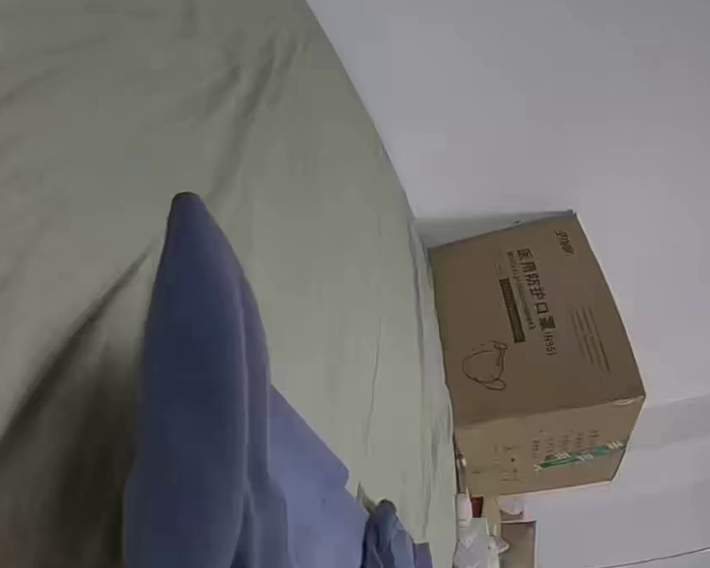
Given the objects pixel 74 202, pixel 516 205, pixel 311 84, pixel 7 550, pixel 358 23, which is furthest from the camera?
pixel 516 205

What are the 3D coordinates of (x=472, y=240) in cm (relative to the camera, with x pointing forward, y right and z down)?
(147.5, 36.2, -13.9)

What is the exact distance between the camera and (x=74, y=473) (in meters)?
0.119

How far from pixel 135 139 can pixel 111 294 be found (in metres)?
0.085

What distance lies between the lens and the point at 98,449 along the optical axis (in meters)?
0.132

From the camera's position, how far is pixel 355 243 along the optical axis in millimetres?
555

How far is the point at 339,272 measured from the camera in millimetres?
458

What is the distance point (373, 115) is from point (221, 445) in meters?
1.183

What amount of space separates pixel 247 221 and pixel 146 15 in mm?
146

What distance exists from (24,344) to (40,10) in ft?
0.518

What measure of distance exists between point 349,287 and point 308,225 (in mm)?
97

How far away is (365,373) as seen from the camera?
0.452 m

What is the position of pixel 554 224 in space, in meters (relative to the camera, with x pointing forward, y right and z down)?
(1.421, 0.613, -0.197)

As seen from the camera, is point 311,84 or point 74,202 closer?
point 74,202

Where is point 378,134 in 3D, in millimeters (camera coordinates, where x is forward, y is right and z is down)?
(1208, 76, -377)

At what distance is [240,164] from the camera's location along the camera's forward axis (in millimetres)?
306

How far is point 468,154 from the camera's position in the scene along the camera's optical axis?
1.263m

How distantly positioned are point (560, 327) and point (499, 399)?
25.8 centimetres

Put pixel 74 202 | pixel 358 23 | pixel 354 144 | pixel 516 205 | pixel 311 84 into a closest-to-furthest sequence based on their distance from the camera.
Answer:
1. pixel 74 202
2. pixel 311 84
3. pixel 354 144
4. pixel 358 23
5. pixel 516 205

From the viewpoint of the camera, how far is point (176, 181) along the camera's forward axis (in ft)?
0.741

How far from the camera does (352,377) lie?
410mm

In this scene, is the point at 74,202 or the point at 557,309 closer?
the point at 74,202

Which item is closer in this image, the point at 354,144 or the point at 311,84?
the point at 311,84
